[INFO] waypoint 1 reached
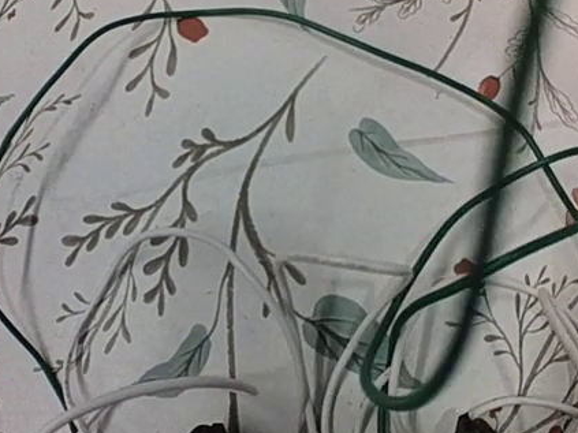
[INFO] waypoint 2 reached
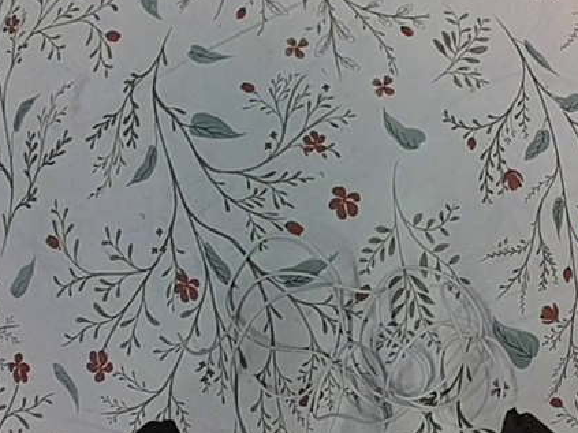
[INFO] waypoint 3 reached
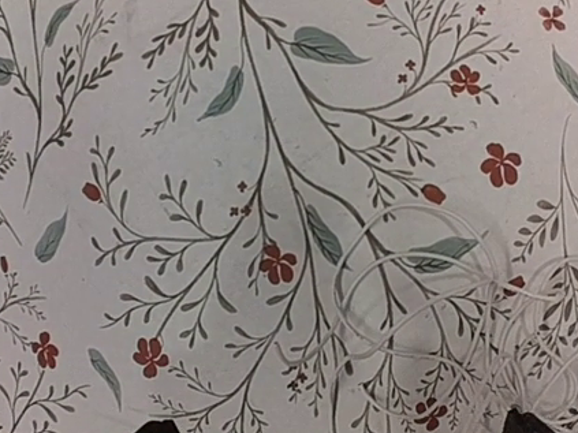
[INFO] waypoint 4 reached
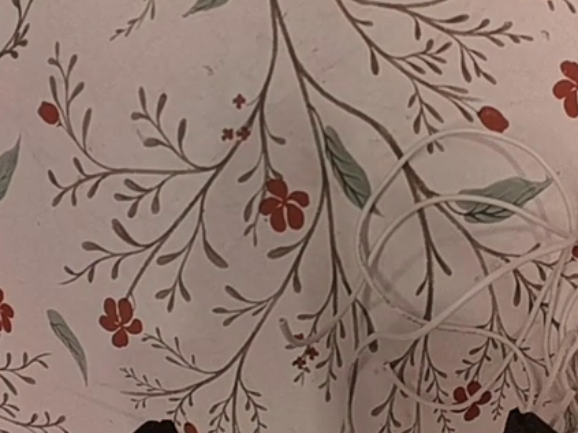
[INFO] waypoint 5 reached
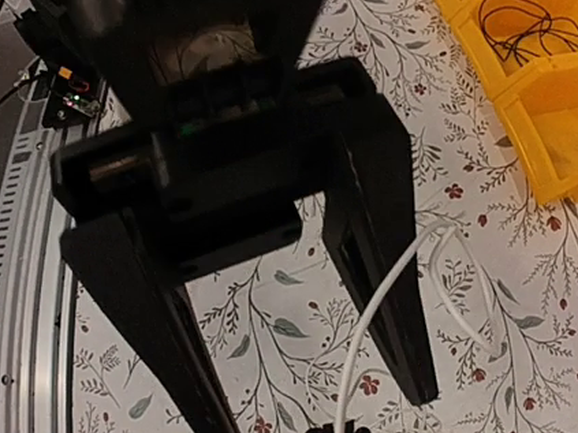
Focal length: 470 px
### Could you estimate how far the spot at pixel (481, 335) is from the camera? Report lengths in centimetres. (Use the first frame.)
The camera is 9.8 centimeters from the spot at pixel (481, 335).

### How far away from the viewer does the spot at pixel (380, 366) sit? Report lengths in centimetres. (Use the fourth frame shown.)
Looks like 14.1 centimeters.

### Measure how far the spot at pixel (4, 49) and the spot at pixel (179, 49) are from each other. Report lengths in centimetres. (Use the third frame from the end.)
About 11.0 centimeters.

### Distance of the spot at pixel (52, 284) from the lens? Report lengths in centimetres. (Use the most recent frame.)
Estimated at 43.9 centimeters.

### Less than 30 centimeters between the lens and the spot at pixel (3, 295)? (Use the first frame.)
yes

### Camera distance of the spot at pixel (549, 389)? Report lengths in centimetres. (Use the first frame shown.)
Estimated at 9.3 centimeters.

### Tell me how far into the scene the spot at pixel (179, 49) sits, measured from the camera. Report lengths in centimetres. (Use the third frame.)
19.0 centimeters from the camera.

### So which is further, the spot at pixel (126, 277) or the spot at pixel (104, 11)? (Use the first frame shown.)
The spot at pixel (104, 11) is further away.

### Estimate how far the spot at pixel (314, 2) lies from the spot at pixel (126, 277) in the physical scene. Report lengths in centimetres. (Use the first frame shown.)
~9.0 centimeters

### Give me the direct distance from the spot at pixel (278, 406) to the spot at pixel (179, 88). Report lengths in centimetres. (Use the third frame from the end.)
14.0 centimeters or so.

